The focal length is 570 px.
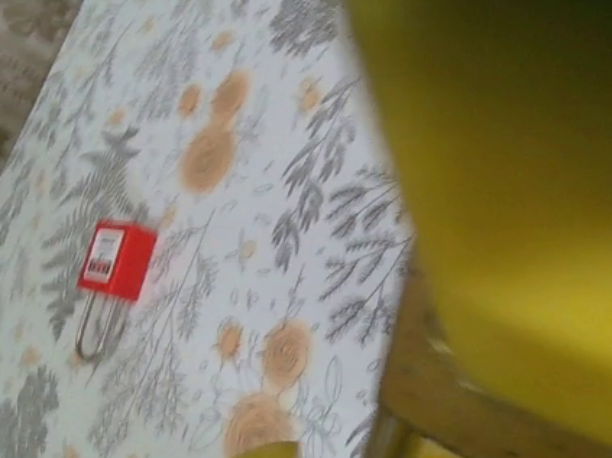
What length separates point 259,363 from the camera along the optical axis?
0.273 m

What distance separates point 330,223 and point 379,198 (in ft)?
0.092

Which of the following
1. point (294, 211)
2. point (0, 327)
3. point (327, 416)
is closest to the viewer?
point (327, 416)

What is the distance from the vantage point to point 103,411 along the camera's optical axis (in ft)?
1.086

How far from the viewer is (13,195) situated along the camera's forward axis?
494 millimetres

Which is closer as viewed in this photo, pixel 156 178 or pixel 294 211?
pixel 294 211

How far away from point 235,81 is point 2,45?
30.9 cm

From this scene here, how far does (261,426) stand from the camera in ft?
0.851

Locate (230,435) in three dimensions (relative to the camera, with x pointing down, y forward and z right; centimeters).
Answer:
(10.0, 26.9, -3.6)

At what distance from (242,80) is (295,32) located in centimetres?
4.4

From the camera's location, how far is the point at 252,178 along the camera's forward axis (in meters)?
0.321

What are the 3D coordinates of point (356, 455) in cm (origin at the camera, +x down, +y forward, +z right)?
(9.3, 22.6, 2.1)

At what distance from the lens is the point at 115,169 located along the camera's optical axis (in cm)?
41.1

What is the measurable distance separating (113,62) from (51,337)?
223 mm

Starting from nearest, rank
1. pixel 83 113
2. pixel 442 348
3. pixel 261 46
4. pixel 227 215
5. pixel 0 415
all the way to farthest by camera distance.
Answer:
pixel 442 348 < pixel 227 215 < pixel 261 46 < pixel 0 415 < pixel 83 113

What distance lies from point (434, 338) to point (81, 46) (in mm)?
534

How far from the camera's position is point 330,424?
239mm

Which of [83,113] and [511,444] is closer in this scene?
[511,444]

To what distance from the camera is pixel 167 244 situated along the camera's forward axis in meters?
0.347

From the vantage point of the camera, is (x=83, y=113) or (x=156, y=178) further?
(x=83, y=113)

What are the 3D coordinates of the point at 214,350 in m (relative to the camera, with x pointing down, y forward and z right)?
(0.064, 0.294, -0.047)

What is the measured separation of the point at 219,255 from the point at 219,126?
0.087 m

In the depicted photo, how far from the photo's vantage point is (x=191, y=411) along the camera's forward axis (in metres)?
0.289
